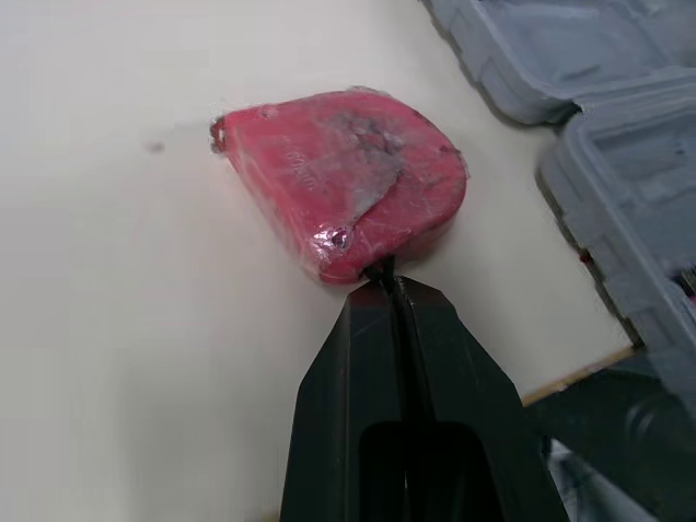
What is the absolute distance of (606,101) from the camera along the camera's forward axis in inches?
5.94

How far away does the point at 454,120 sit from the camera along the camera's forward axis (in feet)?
0.501

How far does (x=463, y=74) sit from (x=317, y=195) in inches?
3.92

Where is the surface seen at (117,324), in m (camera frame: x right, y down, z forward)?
(-0.054, 0.015, 0.100)

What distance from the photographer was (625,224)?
0.126 metres

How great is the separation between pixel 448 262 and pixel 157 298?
0.080 metres

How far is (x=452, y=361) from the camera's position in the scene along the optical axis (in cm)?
6.5

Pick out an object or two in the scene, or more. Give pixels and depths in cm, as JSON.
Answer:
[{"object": "tape measure", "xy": [344, 189], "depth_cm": 10.2}]

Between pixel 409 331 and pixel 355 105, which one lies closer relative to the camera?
pixel 409 331

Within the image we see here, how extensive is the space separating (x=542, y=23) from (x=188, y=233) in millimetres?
172

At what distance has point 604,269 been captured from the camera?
13.2cm

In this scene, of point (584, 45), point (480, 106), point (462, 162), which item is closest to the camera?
point (462, 162)

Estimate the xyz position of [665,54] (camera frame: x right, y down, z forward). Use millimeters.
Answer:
(150, -97, 197)

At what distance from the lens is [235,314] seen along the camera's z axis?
0.106 m

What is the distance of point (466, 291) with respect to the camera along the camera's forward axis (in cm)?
12.4

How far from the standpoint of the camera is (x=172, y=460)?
0.093 meters

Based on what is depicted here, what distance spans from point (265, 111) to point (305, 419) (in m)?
0.084

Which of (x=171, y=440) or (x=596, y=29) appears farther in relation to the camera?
(x=596, y=29)
